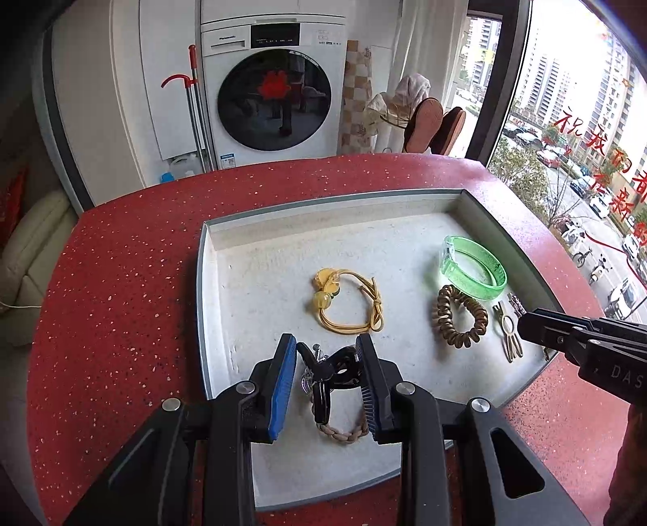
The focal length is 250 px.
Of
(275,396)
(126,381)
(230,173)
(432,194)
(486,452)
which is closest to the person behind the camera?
(486,452)

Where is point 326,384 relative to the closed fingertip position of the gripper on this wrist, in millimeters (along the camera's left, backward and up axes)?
(0, 19, -16)

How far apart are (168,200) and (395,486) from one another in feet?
1.230

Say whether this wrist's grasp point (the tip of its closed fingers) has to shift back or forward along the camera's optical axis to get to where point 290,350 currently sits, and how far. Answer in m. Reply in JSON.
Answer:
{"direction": "back", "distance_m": 0.028}

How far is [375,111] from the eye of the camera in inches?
31.23

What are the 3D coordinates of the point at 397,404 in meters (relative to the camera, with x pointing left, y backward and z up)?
(-0.023, -0.071, -0.041)

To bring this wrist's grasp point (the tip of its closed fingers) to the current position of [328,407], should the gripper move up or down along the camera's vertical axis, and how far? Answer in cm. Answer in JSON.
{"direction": "down", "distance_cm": 3.0}

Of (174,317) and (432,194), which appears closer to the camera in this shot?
(174,317)

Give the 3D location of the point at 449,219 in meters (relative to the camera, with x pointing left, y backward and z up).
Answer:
(-0.146, -0.267, 0.067)

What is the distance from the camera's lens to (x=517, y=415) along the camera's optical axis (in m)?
0.133

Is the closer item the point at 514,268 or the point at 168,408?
the point at 168,408

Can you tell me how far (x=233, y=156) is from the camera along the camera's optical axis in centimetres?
100.6

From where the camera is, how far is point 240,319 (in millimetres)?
176

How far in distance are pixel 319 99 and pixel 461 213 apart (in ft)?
3.165

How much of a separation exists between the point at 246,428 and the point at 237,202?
0.257m

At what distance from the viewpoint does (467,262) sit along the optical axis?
0.224 meters

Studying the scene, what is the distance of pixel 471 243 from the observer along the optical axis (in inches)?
8.79

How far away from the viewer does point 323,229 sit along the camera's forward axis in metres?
0.237

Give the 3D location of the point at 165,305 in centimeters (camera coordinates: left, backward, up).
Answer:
(13.6, -17.9, -2.5)

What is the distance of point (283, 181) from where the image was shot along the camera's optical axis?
296mm

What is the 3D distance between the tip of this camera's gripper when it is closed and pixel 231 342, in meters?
0.076

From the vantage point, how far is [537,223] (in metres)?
0.300

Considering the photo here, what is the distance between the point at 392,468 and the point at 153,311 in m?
0.214

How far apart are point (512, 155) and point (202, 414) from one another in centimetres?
503.7

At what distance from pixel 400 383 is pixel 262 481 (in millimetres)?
111

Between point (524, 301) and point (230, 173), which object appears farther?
point (230, 173)

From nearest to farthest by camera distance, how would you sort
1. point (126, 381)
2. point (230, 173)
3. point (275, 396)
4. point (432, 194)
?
point (275, 396)
point (126, 381)
point (432, 194)
point (230, 173)
